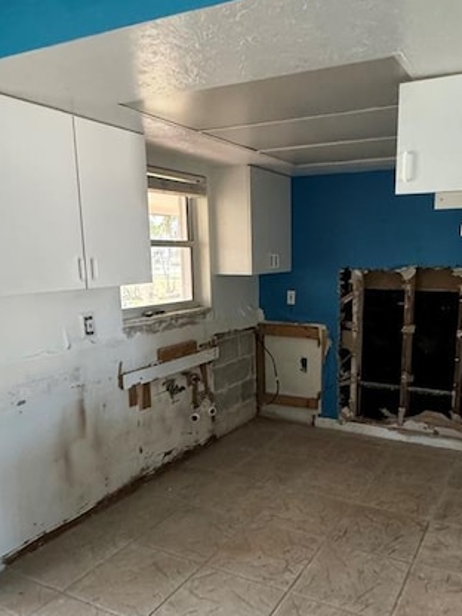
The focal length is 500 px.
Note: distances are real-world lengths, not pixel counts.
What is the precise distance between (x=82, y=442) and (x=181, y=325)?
1.19 m

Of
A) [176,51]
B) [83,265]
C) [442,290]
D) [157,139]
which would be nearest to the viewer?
[176,51]

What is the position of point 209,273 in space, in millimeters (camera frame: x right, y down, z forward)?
(-147, -249, 4183)

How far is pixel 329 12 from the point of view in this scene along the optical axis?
142 centimetres

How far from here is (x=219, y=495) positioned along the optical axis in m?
3.31

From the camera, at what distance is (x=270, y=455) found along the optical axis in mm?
3948

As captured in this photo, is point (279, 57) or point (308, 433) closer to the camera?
point (279, 57)

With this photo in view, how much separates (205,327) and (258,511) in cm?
161

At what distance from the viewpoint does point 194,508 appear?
3151 millimetres

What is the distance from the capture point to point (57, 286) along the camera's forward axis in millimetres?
2573

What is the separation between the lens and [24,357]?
9.10 ft

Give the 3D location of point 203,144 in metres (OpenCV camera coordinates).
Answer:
(-0.15, -1.03, 3.41)

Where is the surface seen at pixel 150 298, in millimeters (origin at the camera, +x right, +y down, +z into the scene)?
(-570, -38, 3815)

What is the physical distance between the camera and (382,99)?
7.86ft

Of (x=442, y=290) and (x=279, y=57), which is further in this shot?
(x=442, y=290)

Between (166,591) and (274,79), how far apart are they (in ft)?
7.73

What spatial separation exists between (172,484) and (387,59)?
289cm

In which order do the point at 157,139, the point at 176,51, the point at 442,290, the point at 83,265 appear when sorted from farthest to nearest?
1. the point at 442,290
2. the point at 157,139
3. the point at 83,265
4. the point at 176,51

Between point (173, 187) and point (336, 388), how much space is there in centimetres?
223

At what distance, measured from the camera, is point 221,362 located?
436 centimetres

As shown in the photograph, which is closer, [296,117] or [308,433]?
[296,117]

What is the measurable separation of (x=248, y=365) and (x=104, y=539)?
7.37 ft

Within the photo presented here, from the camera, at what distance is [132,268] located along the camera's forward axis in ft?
9.75
